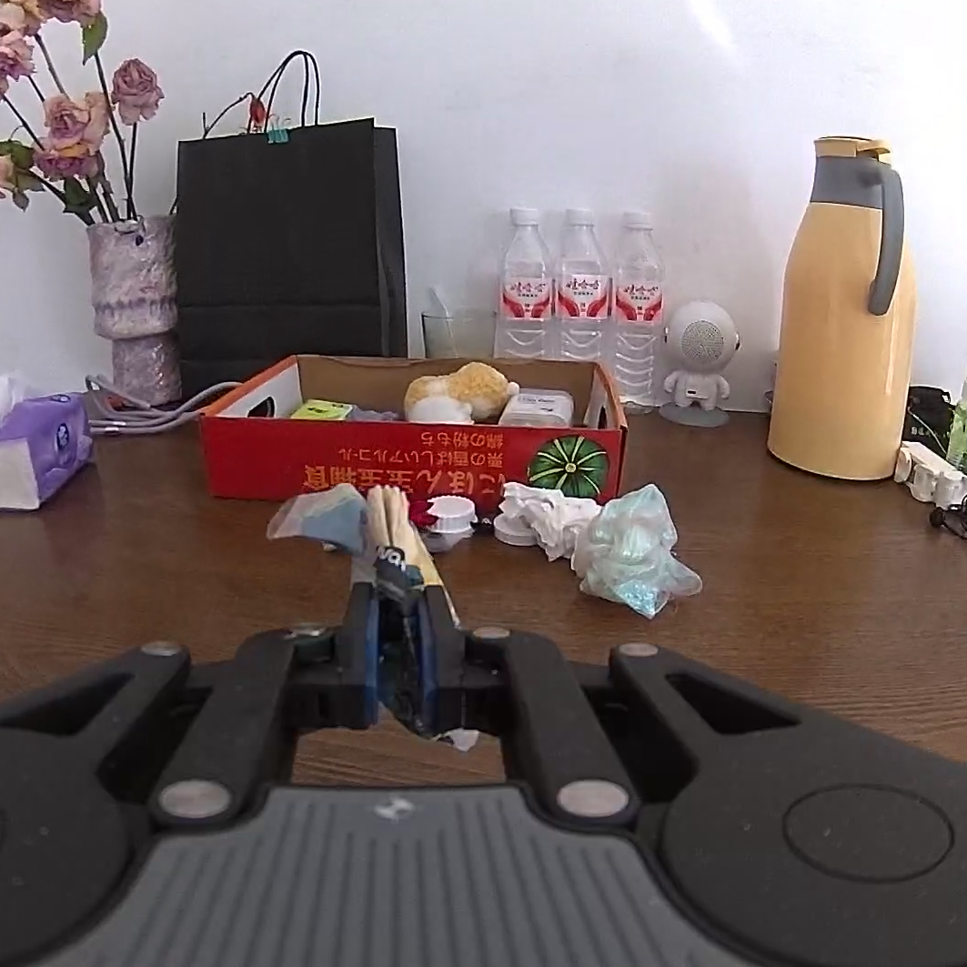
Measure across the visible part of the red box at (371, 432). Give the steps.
Actual size ≈ 31.8 cm
Edge pixels: (200, 429), (625, 437)
Size in pixels = √((625 - 200)² + (437 - 429)²) = 425 px
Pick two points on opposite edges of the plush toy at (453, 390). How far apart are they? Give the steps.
Actual size ≈ 10.4 cm
Edge pixels: (407, 390), (516, 392)
Size in pixels = √((516 - 407)² + (392 - 390)²) = 109 px
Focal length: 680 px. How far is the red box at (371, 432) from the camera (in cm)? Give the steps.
Distance from the camera = focal length × actual size / size in pixels = 680 × 31.8 / 425 = 50.9 cm
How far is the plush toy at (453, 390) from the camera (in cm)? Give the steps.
Distance from the camera = focal length × actual size / size in pixels = 680 × 10.4 / 109 = 64.9 cm
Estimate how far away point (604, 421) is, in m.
0.568
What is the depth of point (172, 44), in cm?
75.6
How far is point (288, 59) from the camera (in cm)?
71.3
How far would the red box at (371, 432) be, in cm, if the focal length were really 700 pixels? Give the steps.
Distance from the camera = focal length × actual size / size in pixels = 700 × 31.8 / 425 = 52.4 cm
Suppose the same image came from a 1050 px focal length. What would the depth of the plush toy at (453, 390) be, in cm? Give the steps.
Distance from the camera = focal length × actual size / size in pixels = 1050 × 10.4 / 109 = 100.2 cm
